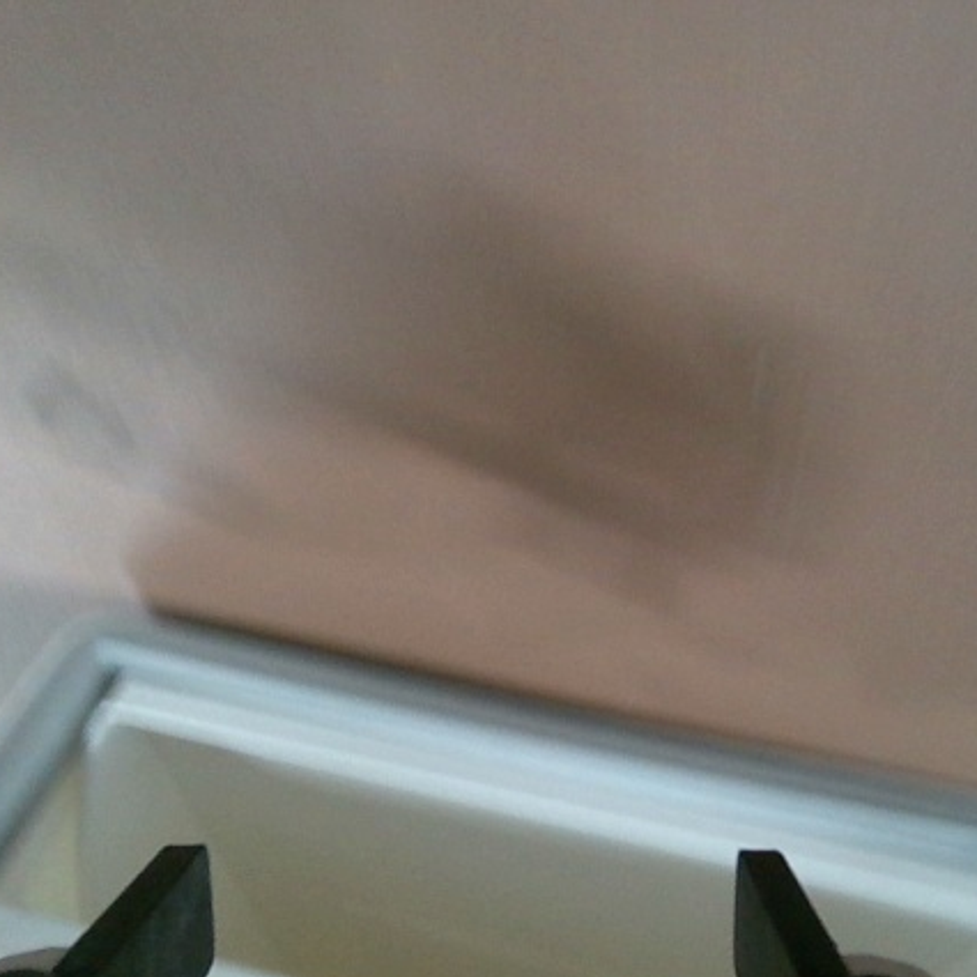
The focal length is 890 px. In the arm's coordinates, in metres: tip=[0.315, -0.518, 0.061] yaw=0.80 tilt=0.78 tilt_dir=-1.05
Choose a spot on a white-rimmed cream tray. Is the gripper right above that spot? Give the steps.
White-rimmed cream tray: at (568, 771)
Going straight down, the gripper lands at: (558, 610)
Error right in the picture ≈ 0.007 m
Error up in the picture ≈ -0.042 m
Picture right, in the arm's axes = (cos(yaw), sin(yaw)) = (cos(0.80), sin(0.80)) = (0.697, 0.717)
Picture up, in the arm's axes = (-sin(yaw), cos(yaw)) = (-0.717, 0.697)
Move = error right × picture right + error up × picture up = 0.007 × (0.697, 0.717) + (-0.042) × (-0.717, 0.697) = (0.035, -0.024) m
Target = tip + move = (0.315, -0.518) + (0.035, -0.024) = (0.350, -0.542) m
Distance to move = √(0.035² + (-0.024)²) = 0.042 m
Lined up (within 0.02 m)? 0.042 ≥ 0.02, so no
